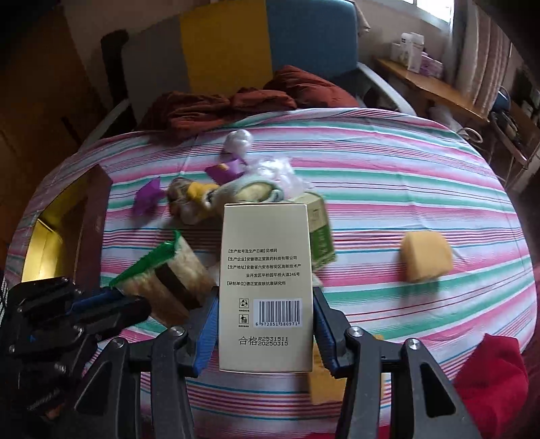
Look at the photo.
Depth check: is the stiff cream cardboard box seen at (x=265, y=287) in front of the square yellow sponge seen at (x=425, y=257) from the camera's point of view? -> Yes
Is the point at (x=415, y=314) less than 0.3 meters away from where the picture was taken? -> Yes
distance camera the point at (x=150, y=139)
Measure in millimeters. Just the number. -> 388
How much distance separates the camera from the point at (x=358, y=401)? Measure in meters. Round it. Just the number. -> 0.04
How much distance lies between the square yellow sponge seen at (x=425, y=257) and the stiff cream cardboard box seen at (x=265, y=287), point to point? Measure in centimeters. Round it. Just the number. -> 19
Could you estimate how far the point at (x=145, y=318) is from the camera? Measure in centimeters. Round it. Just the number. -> 11
